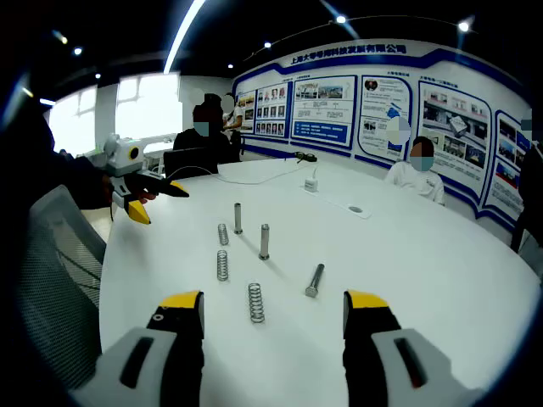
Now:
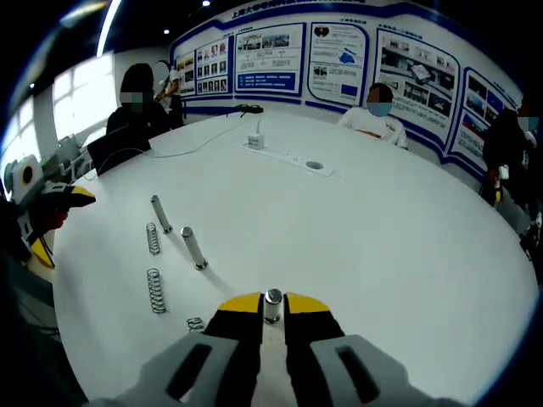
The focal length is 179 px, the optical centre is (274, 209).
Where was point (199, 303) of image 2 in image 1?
[257, 280]
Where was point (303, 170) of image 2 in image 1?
[346, 212]
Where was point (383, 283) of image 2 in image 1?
[396, 293]
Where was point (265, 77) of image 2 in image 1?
[319, 127]
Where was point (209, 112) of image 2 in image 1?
[266, 153]
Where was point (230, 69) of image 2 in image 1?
[288, 115]
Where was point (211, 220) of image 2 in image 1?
[273, 232]
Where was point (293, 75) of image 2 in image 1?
[345, 127]
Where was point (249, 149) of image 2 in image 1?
[305, 191]
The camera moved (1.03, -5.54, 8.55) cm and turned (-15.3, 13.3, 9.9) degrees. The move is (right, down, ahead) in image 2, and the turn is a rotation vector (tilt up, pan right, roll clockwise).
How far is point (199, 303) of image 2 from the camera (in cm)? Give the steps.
In image 1: (257, 280)
Lens distortion: too large to triangulate
Depth by eye ~ 15.3 cm
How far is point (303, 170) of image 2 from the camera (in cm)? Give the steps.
In image 1: (346, 212)
Lens distortion: small
With the camera's turn undone = (346, 212) rotated by (15.3, -13.3, -9.9) degrees = (298, 156)
Shift in y = 156 - 170 = -14 px
Pixels from centre = 156 - 209 = -53 px
Depth = (focal length * move down - pixels from centre * move ahead) / shift = (179 * (-5.54) - (-53) * 8.55) / (-14) = (-991.66 - (-453.15)) / (-14) = -538.51 / (-14) = 38.5 cm
